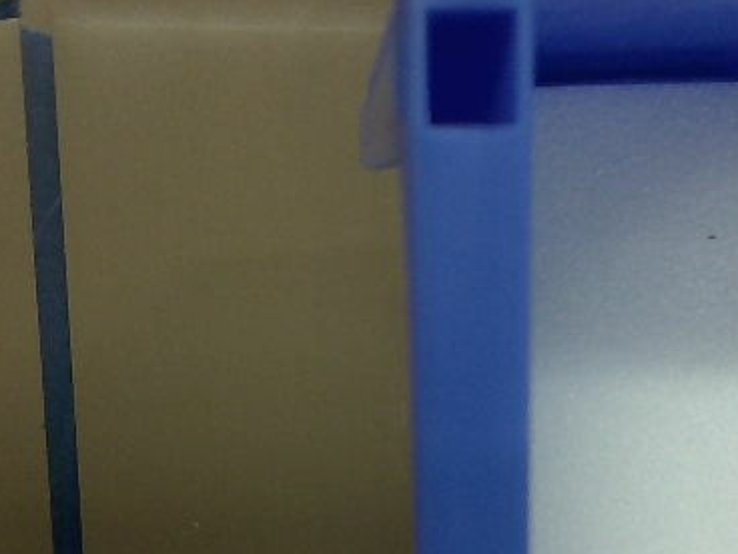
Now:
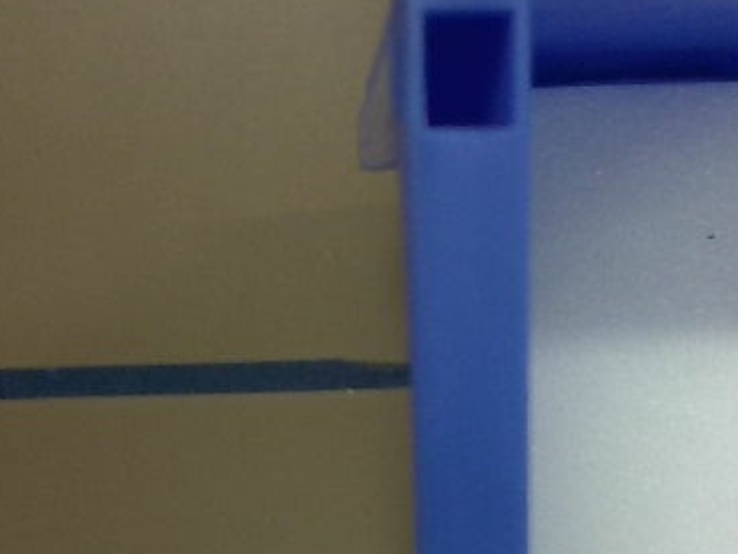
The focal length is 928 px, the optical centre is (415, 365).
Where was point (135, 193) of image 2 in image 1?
out of view
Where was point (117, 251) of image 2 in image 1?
out of view
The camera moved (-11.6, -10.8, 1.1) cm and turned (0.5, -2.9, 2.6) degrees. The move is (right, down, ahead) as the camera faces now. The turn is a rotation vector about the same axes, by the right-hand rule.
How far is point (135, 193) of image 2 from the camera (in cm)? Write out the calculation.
Same point in image 1: out of view, so can't triangulate
Depth by eye ≈ 28.4 cm
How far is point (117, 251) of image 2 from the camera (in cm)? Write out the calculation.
Same point in image 1: out of view, so can't triangulate
Depth by eye ≈ 28.7 cm
